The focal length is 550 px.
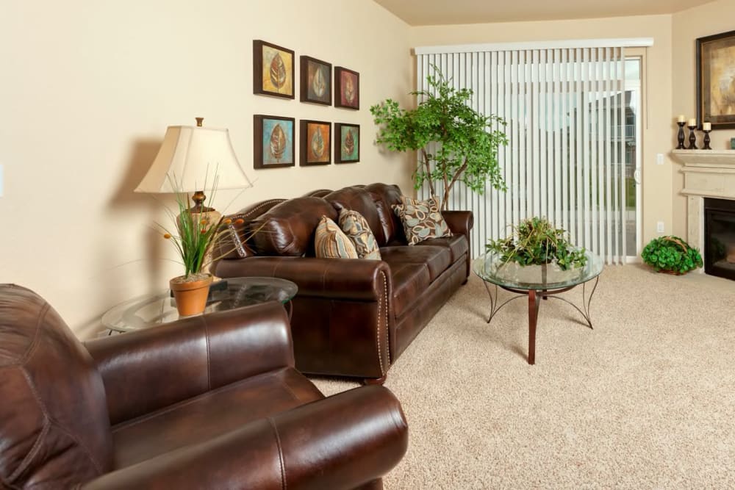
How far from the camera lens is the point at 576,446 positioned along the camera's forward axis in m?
2.25

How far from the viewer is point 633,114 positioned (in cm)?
605

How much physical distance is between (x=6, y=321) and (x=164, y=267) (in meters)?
1.78

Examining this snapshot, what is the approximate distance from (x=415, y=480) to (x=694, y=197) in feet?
16.6

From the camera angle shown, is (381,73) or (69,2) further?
(381,73)

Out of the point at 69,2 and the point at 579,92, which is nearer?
the point at 69,2

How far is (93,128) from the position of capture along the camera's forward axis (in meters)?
2.41

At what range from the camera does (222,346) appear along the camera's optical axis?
1.76 metres

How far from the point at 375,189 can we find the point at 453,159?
63.4 inches

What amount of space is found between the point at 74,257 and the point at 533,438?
2119mm

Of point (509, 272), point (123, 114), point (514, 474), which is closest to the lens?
point (514, 474)

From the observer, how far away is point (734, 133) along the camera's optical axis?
17.4 feet

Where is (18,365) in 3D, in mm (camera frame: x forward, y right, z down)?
(1043, -665, 230)

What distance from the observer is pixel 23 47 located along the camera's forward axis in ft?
6.89

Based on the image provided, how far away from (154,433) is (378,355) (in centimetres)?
150

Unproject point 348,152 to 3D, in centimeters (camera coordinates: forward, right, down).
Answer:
(492, -17, -83)

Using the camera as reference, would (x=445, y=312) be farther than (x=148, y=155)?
Yes

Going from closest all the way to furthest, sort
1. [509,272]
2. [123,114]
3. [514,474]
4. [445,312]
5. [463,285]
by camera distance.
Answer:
[514,474] < [123,114] < [509,272] < [445,312] < [463,285]

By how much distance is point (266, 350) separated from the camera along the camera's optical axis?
1848 mm

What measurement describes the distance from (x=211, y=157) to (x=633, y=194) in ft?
17.1

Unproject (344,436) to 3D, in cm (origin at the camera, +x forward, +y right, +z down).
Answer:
(114, -5, 40)

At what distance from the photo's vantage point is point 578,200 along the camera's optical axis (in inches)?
244

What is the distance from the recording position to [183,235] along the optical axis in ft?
7.34
